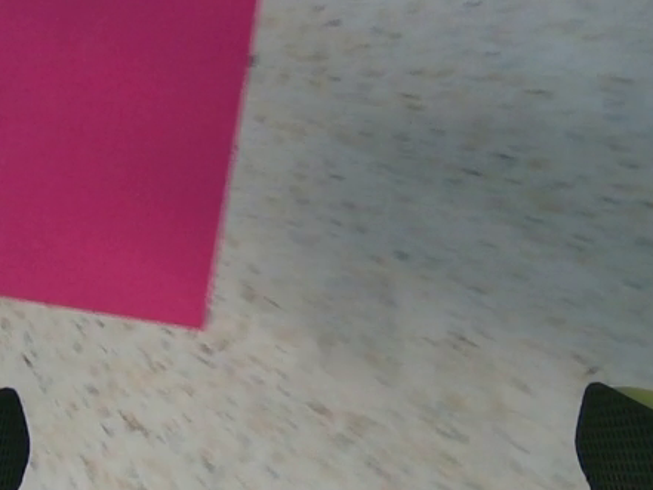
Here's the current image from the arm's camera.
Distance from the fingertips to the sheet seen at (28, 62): 6.4 inches.
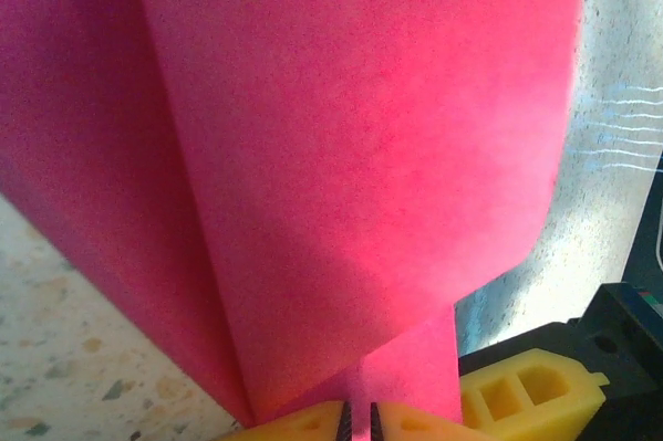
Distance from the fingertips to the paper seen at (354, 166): 2.2 inches.
